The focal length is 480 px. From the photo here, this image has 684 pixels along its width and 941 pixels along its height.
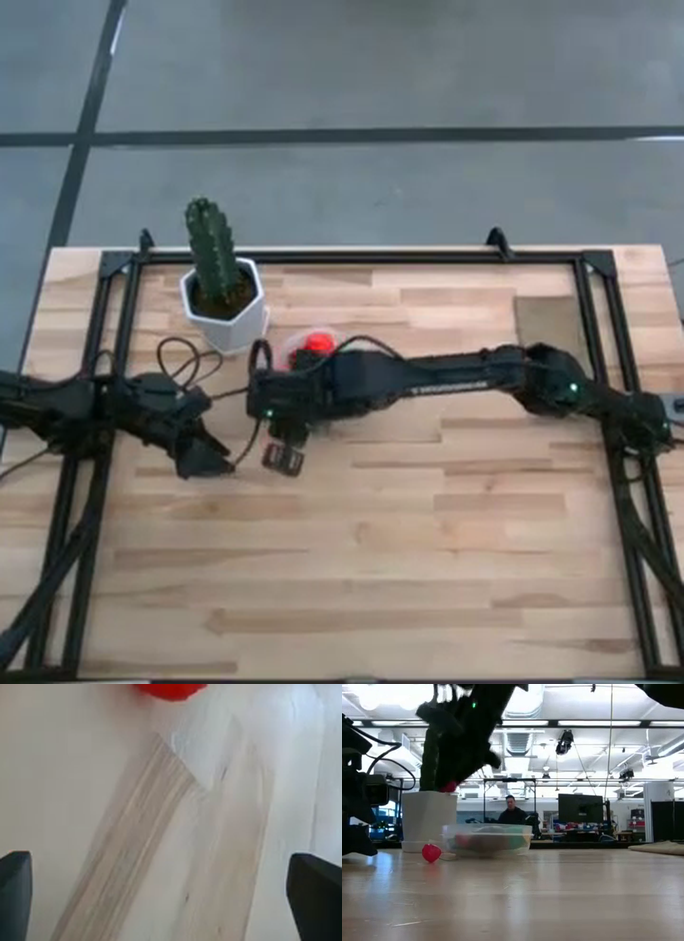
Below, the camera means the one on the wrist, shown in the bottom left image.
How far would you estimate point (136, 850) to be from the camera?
0.509 feet

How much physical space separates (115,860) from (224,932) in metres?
0.063

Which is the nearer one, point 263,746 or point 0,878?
point 0,878

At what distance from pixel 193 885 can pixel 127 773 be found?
49mm

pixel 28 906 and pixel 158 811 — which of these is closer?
pixel 28 906

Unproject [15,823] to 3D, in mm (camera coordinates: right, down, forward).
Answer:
(-40, 3, 121)

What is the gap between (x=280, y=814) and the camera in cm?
24.1

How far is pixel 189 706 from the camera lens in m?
0.194

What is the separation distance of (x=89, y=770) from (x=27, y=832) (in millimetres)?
31

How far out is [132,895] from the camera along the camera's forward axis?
151 millimetres

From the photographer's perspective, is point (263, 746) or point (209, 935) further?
point (263, 746)

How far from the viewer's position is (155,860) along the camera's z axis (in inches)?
6.36

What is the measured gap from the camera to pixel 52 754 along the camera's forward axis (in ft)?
0.439

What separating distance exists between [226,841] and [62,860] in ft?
0.279

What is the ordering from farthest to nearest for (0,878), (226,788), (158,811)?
(226,788)
(158,811)
(0,878)

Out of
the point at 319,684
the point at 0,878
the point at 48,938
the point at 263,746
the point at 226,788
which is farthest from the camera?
the point at 319,684

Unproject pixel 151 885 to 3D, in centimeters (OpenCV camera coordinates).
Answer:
(-0.7, 2.4, 15.8)

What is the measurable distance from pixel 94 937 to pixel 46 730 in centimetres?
6.0

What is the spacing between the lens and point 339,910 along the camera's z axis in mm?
90

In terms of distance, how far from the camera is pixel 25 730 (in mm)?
128

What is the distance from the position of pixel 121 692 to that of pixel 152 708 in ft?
0.054

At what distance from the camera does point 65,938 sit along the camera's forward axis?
128 millimetres

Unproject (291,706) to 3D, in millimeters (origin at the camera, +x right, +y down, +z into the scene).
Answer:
(68, -61, 278)
